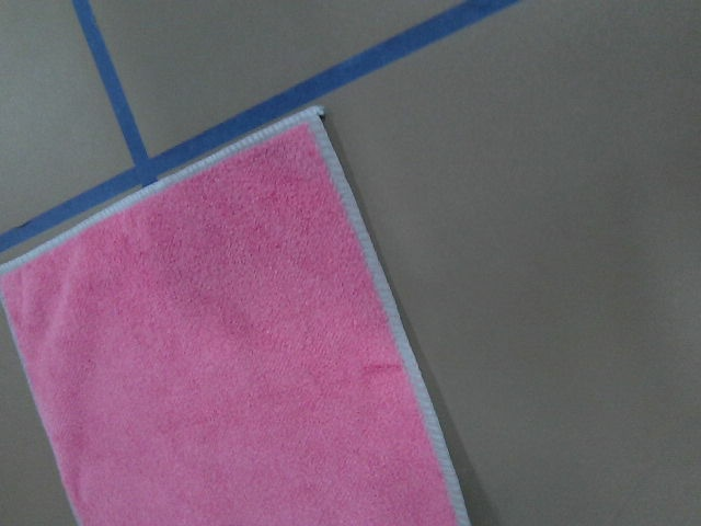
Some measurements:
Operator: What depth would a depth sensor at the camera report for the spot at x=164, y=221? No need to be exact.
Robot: 27 centimetres
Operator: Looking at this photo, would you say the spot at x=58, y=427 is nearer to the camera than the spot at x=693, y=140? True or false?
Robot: false
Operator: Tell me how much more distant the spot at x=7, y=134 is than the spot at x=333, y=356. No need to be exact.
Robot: 5 centimetres
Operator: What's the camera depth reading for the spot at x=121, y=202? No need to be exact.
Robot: 28 centimetres
